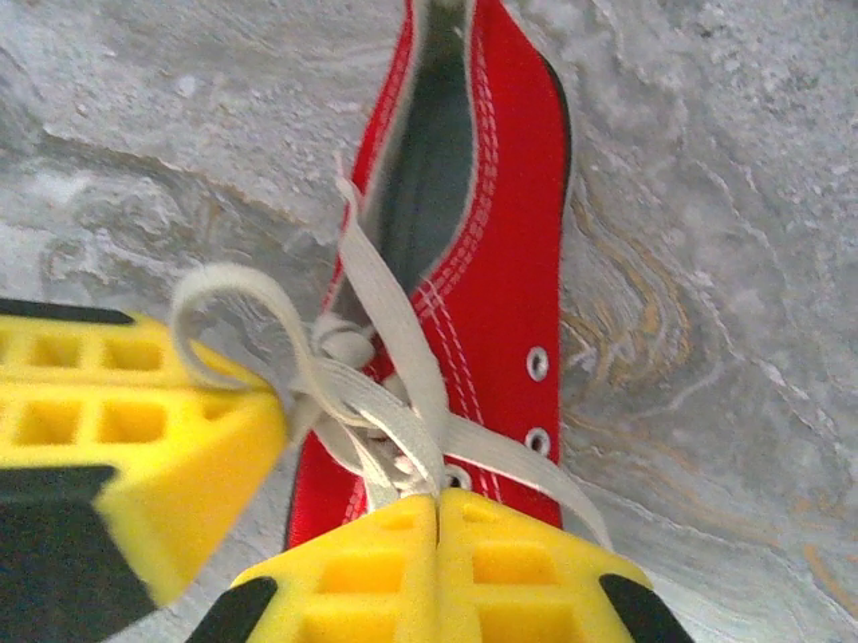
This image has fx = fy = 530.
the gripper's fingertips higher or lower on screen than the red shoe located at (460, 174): lower
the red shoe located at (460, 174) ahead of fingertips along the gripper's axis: 61 millimeters
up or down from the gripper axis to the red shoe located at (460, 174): up
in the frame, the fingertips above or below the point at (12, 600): above
